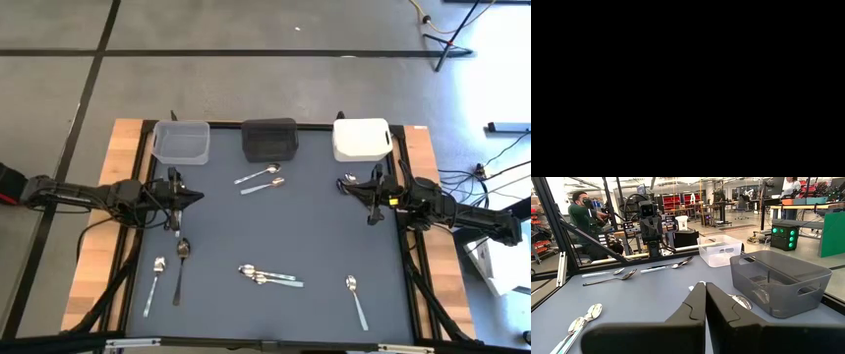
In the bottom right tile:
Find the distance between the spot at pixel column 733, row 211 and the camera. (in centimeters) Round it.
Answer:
490 centimeters
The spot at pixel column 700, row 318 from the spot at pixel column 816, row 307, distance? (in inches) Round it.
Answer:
15 inches
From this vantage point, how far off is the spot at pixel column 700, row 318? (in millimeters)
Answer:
62 millimeters
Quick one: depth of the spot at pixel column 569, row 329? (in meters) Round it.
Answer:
0.35 meters
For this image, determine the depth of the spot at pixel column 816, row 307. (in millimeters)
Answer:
338 millimeters
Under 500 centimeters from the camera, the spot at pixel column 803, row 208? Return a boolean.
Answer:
true
